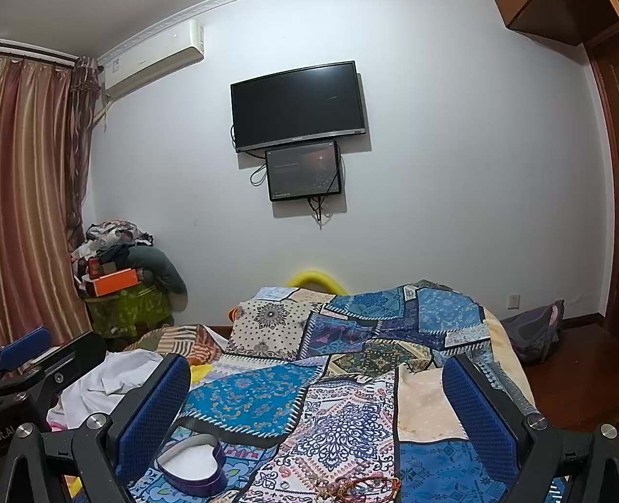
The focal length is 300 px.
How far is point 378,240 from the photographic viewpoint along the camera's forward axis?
1.641 metres

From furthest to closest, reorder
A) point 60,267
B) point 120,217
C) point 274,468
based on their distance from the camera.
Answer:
point 120,217
point 60,267
point 274,468

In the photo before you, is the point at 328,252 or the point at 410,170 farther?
the point at 328,252

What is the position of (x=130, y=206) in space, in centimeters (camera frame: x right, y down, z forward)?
(-130.2, -34.8, 189.9)

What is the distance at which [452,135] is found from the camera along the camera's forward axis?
4.774ft

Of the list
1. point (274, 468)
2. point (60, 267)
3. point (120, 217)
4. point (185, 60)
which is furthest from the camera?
point (120, 217)

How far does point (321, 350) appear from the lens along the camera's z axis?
0.801 meters

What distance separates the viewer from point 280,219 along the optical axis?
1724 millimetres

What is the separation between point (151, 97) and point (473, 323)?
231.6cm

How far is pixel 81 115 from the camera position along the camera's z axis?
1.693m

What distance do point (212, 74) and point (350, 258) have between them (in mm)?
1482

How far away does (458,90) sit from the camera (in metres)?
1.396

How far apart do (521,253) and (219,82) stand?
2148 mm

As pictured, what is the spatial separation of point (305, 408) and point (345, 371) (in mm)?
162

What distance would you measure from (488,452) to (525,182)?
1872 mm

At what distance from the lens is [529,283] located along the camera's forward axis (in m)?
1.498

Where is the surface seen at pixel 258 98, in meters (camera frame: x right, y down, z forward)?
(-0.289, -0.881, 1.548)

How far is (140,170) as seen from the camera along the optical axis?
6.052 ft

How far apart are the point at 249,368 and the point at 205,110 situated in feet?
5.320

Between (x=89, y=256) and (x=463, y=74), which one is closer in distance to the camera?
(x=463, y=74)

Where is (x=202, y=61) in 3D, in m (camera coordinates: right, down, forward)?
(-0.717, -1.294, 1.639)

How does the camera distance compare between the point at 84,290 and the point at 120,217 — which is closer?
the point at 84,290

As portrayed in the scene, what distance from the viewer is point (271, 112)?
1550 mm
